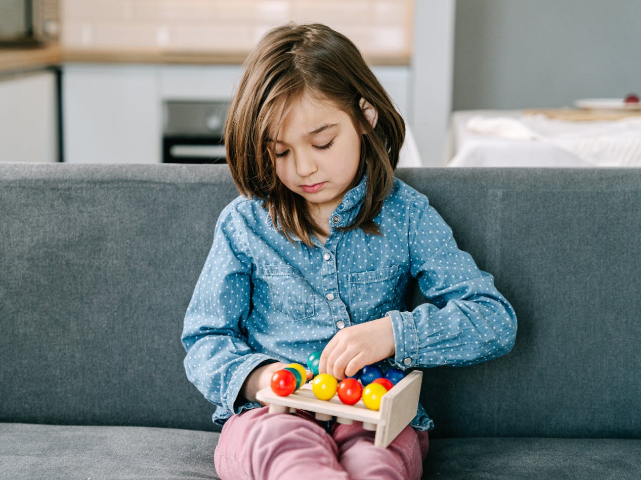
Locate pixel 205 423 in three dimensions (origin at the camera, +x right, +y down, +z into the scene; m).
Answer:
(-0.20, 0.32, 1.28)

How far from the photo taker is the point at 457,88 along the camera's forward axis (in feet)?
13.8

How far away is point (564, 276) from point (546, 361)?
15cm

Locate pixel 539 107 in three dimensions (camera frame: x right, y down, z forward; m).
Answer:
(1.22, -0.74, 4.19)

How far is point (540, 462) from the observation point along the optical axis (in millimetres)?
1114

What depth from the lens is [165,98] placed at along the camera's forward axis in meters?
3.63

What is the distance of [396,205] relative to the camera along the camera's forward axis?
1172 millimetres

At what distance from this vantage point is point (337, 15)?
3.70 metres

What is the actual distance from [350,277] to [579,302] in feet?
1.31

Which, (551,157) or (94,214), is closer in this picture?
(94,214)

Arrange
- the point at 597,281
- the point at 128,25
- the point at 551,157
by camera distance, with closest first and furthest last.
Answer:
the point at 597,281
the point at 551,157
the point at 128,25

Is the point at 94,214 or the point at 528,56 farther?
the point at 528,56

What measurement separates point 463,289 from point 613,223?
12.3 inches

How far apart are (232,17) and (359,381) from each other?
3.08m

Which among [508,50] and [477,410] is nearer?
[477,410]

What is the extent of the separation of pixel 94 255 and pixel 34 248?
0.35 ft

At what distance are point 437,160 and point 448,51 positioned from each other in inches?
19.9

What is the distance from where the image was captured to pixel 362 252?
1.15 m

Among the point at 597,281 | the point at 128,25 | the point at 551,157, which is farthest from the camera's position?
the point at 128,25

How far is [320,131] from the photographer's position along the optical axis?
106cm

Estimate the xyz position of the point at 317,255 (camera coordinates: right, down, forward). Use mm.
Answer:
(-4, 24, 1145)

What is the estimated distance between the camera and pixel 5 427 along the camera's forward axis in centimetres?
122

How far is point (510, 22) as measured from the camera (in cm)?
406
